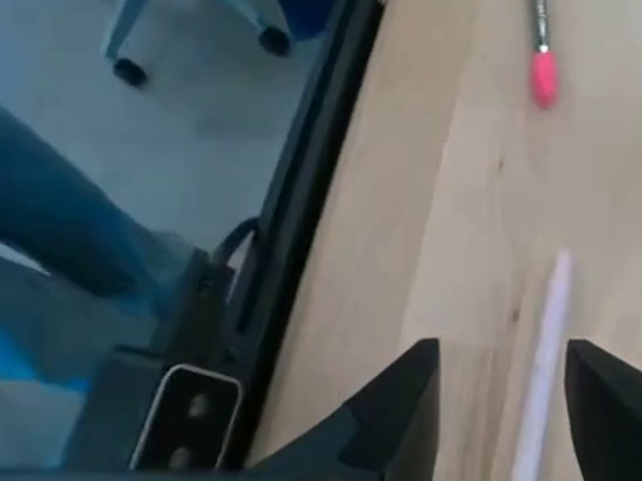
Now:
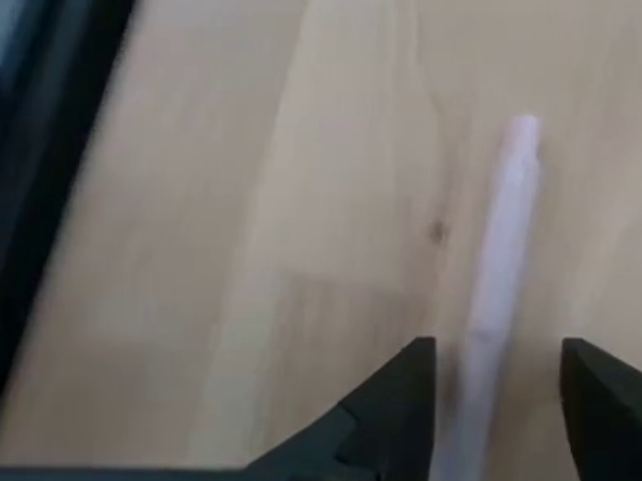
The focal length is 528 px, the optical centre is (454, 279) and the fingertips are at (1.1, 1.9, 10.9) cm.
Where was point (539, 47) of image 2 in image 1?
[570, 210]
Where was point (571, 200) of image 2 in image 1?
[589, 298]
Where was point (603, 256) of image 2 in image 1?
[607, 331]
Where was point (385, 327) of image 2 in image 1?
[485, 370]
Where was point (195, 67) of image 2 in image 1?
[372, 219]
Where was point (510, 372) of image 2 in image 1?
[555, 396]
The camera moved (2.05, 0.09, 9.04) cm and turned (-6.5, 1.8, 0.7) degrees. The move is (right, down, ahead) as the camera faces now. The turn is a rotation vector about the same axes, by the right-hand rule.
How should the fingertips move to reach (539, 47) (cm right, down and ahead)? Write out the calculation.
Same point in image 1: (570, 210)
Lens distortion: small
With the camera's turn undone = (570, 210) rotated by (6.5, -1.8, -0.7) degrees = (554, 147)
Disparity in y = 147 − 47 = 100 px
Pixels from centre = 147 − 279 = -132 px
Depth = (focal length × move down − pixels from centre × move ahead) / disparity = (528 × 0.09 − (-132) × 9.04) / 100 = (47.52 − (-1193.28)) / 100 = 1240.8 / 100 = 12.4 cm
Right of the camera = (x − centre x) × depth / focal length = (539 − 454) × 12.4 / 528 = 2.0 cm
Down from the camera = (y − centre y) × depth / focal length = (47 − 279) × 12.4 / 528 = -5.4 cm
From the fingertips = (right, down, depth) − fingertips = (2.0, -5.4, 12.4) − (1.1, 1.9, 10.9) = (0.9, -7.3, 1.5) cm
Between the fingers? no
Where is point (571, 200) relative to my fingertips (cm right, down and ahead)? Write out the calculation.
Same point in image 1: (589, 298)
Lens distortion: small
With the camera's turn undone = (589, 298) rotated by (6.5, -1.8, -0.7) degrees = (572, 237)
Disparity in y = 237 − 200 = 37 px
Pixels from centre = 237 − 279 = -42 px
Depth = (focal length × move down − pixels from centre × move ahead) / disparity = (528 × 0.09 − (-42) × 9.04) / 37 = (47.52 − (-379.68)) / 37 = 427.2 / 37 = 11.5 cm
Right of the camera = (x − centre x) × depth / focal length = (571 − 454) × 11.5 / 528 = 2.5 cm
Down from the camera = (y − centre y) × depth / focal length = (200 − 279) × 11.5 / 528 = -1.7 cm
From the fingertips = (right, down, depth) − fingertips = (2.5, -1.7, 11.5) − (1.1, 1.9, 10.9) = (1.4, -3.6, 0.6) cm
Between the fingers? no
